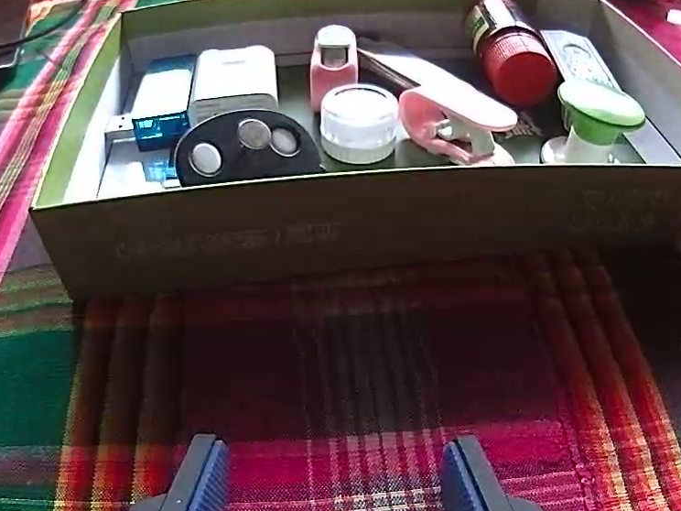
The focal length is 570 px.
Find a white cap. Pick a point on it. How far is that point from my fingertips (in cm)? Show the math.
Where the fingertips would meet: at (330, 453), depth ≈ 13.1 cm
White cap: at (361, 115), depth ≈ 18.3 cm
Ahead = object depth - fingertip depth = 18.3 - 13.1 = 5.2 cm
Right of the fingertips ≈ 1.0 cm
Down from the fingertips ≈ -9.9 cm
Distance = sqrt(ahead^2 + right^2 + down^2) = sqrt(5.2^2 + 1.0^2 + (-9.9)^2) = 11.2 cm
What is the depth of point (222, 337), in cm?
14.9
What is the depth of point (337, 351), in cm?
14.6
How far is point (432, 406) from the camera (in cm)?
13.6
